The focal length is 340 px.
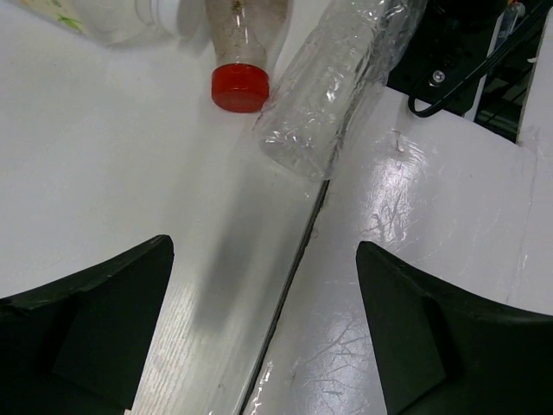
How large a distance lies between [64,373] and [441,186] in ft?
0.82

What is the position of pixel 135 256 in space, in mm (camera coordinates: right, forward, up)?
(-50, 120, -16)

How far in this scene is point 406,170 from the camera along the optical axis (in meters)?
0.25

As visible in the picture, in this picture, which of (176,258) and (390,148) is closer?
(176,258)

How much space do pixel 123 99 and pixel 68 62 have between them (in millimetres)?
54

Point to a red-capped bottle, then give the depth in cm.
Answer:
(242, 51), 22.6 cm

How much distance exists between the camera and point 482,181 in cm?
25.5

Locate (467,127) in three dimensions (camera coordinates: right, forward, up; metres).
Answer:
(0.149, 0.261, 0.065)

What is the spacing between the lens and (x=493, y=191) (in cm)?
25.4

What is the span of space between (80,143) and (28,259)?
87 millimetres

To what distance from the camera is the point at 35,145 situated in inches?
9.53

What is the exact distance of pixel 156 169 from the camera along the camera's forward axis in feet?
0.80

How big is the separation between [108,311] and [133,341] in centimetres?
2.2

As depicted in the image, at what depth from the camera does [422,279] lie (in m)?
0.10

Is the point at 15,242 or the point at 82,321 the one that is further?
the point at 15,242

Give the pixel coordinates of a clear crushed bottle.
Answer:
(337, 78)

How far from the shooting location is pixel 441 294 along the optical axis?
85 mm

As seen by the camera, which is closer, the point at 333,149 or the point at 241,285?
the point at 241,285

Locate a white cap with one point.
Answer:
(178, 15)

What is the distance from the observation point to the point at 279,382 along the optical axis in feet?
0.72
